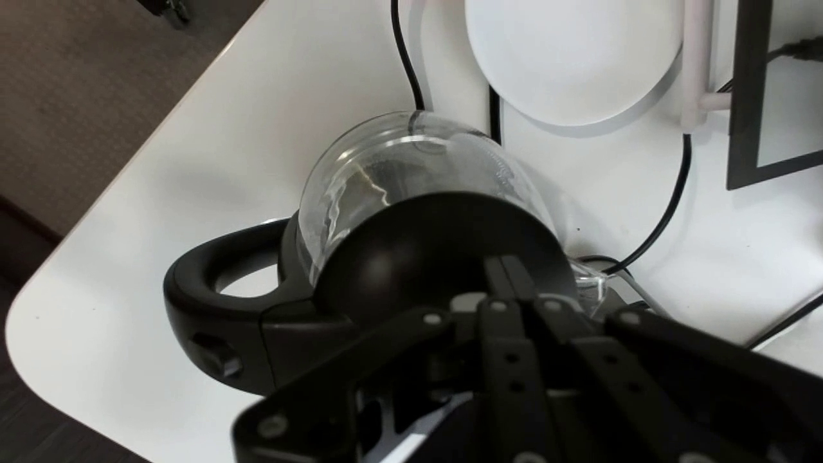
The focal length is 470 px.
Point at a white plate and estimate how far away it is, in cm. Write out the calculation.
Pixel: (575, 55)
Endpoints: (478, 63), (671, 63)
Size in the image = 671 - 478 = 193 px
Actual size: about 15.3 cm
Depth = focal length * actual size / size in the image = 470 * 15.3 / 193 = 37.3 cm
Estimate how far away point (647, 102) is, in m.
0.389
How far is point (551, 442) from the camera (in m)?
0.073
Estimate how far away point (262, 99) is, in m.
0.353
